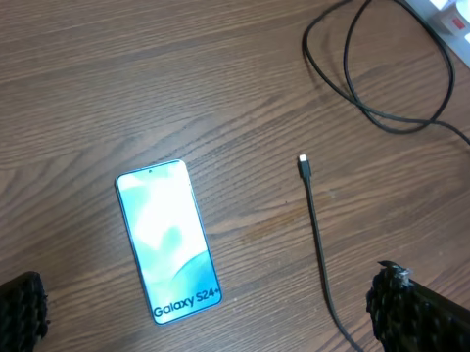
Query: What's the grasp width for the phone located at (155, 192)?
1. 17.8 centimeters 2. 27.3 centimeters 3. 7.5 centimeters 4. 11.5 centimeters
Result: 3.
